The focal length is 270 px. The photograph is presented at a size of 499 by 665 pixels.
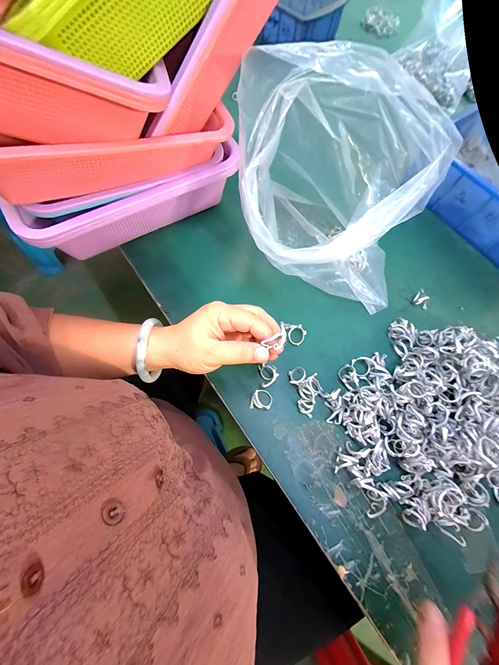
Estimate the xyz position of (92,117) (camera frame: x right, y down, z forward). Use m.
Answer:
(-0.144, -0.197, 0.245)

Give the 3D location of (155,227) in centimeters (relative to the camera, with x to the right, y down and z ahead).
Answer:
(-14.4, -16.1, 41.1)

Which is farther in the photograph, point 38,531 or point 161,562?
point 161,562

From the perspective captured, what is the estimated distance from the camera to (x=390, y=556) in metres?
0.29

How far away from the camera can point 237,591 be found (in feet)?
0.60

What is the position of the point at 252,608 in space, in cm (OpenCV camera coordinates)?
(0.2, 19.3, 18.6)

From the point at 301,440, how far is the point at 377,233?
0.25 meters

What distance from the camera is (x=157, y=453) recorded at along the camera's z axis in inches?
8.31

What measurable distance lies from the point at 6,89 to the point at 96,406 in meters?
0.26

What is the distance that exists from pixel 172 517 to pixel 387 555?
0.815 ft

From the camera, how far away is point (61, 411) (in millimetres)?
186

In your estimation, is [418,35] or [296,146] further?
[418,35]

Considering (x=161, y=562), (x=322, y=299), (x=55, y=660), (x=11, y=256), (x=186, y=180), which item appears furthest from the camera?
(x=11, y=256)

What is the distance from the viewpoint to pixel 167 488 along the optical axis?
0.675 ft

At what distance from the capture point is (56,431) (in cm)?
17.6

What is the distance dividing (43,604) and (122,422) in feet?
0.33

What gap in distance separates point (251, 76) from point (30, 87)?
0.654 feet

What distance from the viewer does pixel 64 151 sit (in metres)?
0.25

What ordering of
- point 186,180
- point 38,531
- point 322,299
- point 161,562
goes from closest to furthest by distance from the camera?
point 38,531
point 161,562
point 186,180
point 322,299

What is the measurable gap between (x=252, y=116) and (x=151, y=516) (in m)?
0.39

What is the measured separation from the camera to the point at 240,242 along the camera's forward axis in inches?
16.50

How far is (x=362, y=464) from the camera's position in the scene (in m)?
0.32

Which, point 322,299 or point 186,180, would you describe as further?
point 322,299
